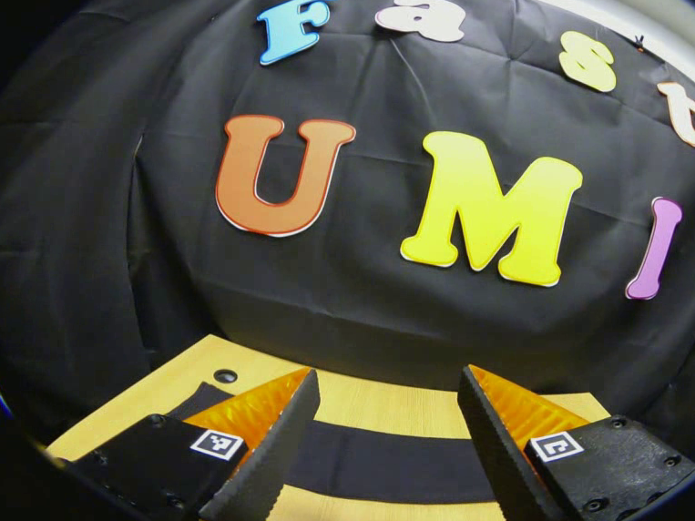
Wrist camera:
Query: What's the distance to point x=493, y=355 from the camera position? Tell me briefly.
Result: The photo places point x=493, y=355 at a depth of 57.6 cm.
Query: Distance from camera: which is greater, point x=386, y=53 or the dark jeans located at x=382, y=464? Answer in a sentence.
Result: Between the dark jeans located at x=382, y=464 and point x=386, y=53, the one that lies farther from the camera is point x=386, y=53.
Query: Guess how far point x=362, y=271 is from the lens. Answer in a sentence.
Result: From the viewpoint of this photo, point x=362, y=271 is 57.8 cm away.
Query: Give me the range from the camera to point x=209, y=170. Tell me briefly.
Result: Point x=209, y=170 appears at a camera distance of 62.9 cm.
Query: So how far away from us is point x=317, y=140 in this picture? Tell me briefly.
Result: Point x=317, y=140 is at a depth of 57.5 cm.
